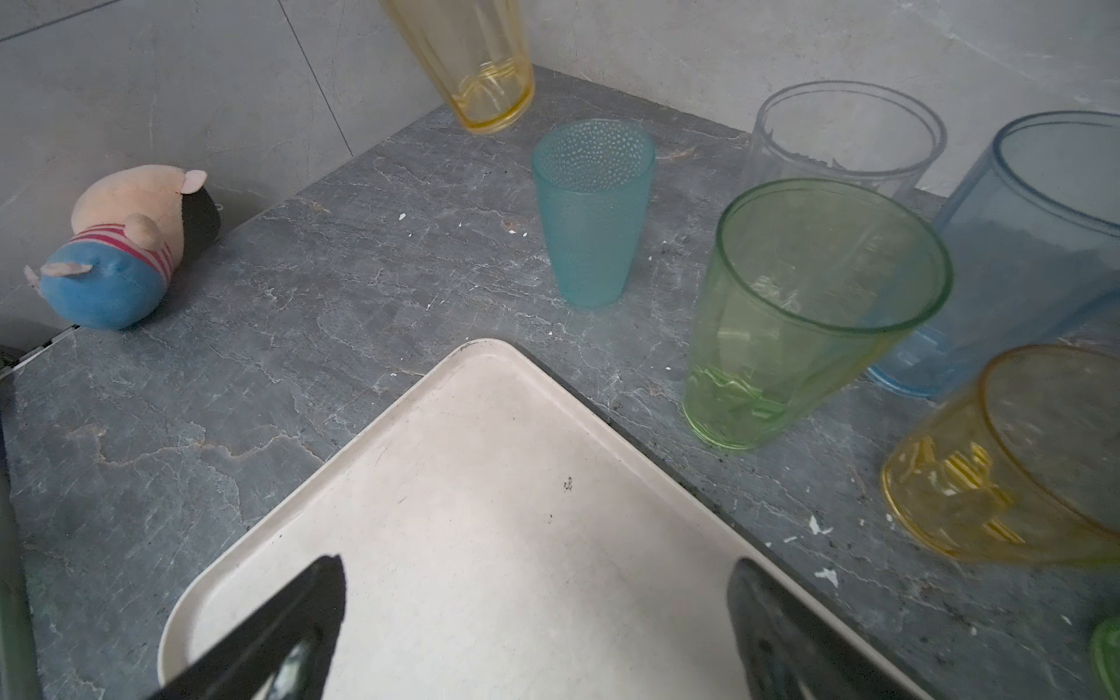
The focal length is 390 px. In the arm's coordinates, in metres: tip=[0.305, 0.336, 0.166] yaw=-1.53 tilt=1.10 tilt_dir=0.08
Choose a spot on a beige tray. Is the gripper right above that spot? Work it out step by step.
Beige tray: pixel (538, 564)
Where the gripper would land: (565, 623)
Offset right in the picture ~ -0.015 m
Offset up in the picture ~ 0.028 m
Picture right, in the arm's axes = (cos(yaw), sin(yaw)) = (cos(-1.53), sin(-1.53)) = (0.041, -0.999)
Picture up, in the arm's axes = (-sin(yaw), cos(yaw)) = (0.999, 0.041)
Move = offset right * picture right + offset up * picture up = -0.015 * (0.041, -0.999) + 0.028 * (0.999, 0.041) = (0.027, 0.016) m
Target = tip + move = (0.305, 0.336) + (0.027, 0.016) = (0.332, 0.352) m
Distance to move = sqrt(0.027**2 + 0.016**2) = 0.031 m
Lined up (within 0.02 m)? 0.031 >= 0.02, so no
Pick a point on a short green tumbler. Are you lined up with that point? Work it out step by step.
Short green tumbler: pixel (767, 346)
Where the gripper would land: (565, 623)
Offset right in the picture ~ 0.089 m
Offset up in the picture ~ 0.079 m
Picture right, in the arm's axes = (cos(yaw), sin(yaw)) = (cos(-1.53), sin(-1.53)) = (0.041, -0.999)
Picture up, in the arm's axes = (-sin(yaw), cos(yaw)) = (0.999, 0.041)
Move = offset right * picture right + offset up * picture up = 0.089 * (0.041, -0.999) + 0.079 * (0.999, 0.041) = (0.083, -0.086) m
Target = tip + move = (0.305, 0.336) + (0.083, -0.086) = (0.388, 0.250) m
Distance to move = sqrt(0.083**2 + (-0.086)**2) = 0.120 m
Lined up (within 0.02 m)? 0.120 >= 0.02, so no
